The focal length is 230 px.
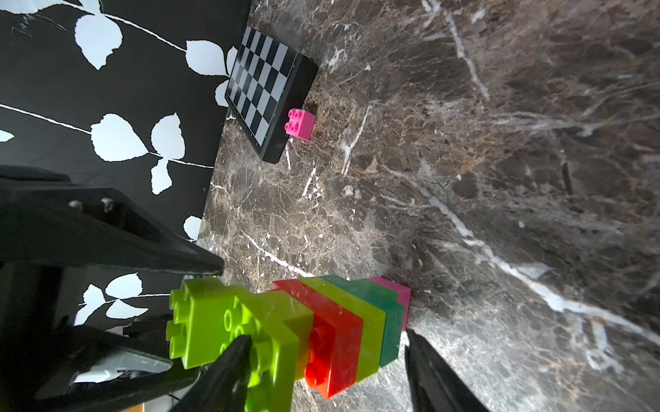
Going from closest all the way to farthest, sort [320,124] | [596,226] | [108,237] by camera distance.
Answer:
[108,237]
[596,226]
[320,124]

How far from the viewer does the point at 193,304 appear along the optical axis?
109 millimetres

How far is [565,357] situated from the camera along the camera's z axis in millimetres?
117

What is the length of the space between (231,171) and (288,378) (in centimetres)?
49.0

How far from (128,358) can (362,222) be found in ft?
0.612

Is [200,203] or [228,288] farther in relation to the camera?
[200,203]

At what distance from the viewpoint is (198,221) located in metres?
0.683

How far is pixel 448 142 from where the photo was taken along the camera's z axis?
173 mm

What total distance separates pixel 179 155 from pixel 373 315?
65.9 centimetres

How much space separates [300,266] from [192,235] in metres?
0.544

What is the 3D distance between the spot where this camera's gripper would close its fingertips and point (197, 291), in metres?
0.071

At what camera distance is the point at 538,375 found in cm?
12.4

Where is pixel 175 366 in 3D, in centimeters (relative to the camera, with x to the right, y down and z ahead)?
(-8.5, 8.1, 12.9)

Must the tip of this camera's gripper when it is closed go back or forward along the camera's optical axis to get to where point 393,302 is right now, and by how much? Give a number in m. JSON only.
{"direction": "forward", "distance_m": 0.045}

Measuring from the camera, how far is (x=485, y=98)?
158 millimetres

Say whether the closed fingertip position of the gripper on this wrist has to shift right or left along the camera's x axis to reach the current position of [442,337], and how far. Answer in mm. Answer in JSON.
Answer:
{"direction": "right", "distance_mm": 80}

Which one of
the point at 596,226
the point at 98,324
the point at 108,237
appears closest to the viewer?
the point at 108,237

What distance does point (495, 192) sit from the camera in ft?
0.484

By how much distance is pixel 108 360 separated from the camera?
0.131 m

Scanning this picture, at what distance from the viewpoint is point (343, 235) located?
241mm

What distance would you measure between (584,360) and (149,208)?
0.773 metres

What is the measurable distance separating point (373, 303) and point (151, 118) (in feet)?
2.150

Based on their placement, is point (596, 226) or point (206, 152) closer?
point (596, 226)

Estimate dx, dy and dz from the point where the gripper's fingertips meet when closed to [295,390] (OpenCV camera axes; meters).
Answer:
(-0.037, 0.143, 0.173)

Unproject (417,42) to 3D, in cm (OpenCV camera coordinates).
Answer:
(7.9, -13.8, 20.2)

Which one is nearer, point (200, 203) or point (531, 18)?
point (531, 18)

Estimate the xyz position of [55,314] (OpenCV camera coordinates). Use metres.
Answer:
(-0.141, 0.050, 0.120)
